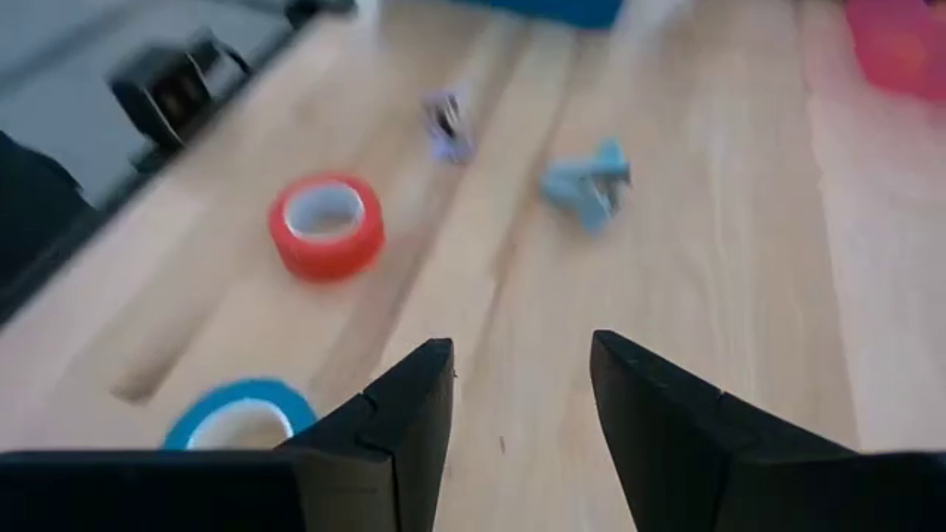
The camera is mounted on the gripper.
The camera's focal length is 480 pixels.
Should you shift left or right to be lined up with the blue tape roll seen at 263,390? left
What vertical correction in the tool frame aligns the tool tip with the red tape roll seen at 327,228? down 2 centimetres
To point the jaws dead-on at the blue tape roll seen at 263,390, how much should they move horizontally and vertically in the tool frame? left 10 centimetres, down 7 centimetres
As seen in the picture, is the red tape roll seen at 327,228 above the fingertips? yes
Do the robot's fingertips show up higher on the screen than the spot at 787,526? yes
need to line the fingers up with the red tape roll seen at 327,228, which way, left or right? left
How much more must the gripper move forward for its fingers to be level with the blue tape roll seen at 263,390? about 8 centimetres
